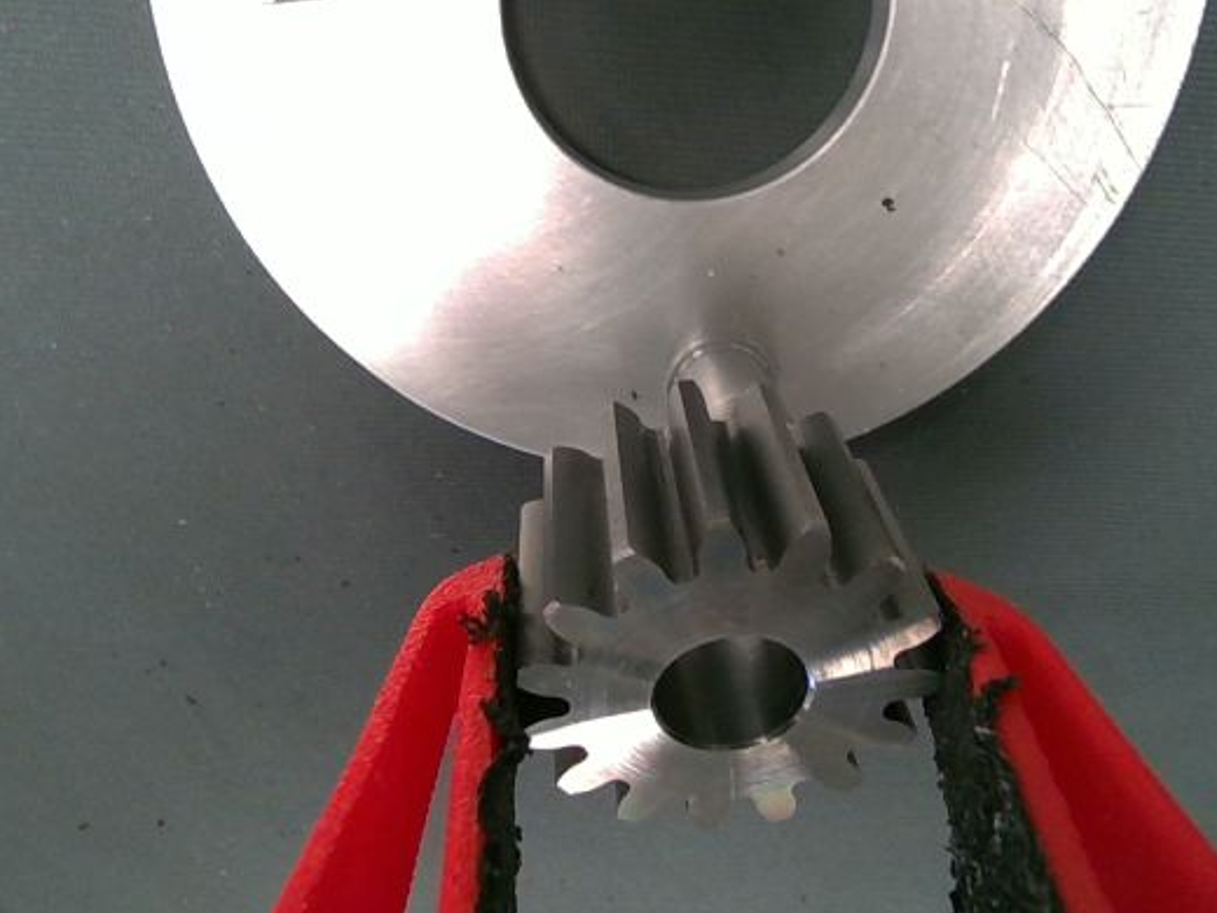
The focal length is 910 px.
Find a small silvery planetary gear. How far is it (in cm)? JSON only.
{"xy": [729, 602], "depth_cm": 8.0}
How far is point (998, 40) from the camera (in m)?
0.120
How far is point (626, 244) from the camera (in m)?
0.128
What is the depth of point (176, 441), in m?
0.141
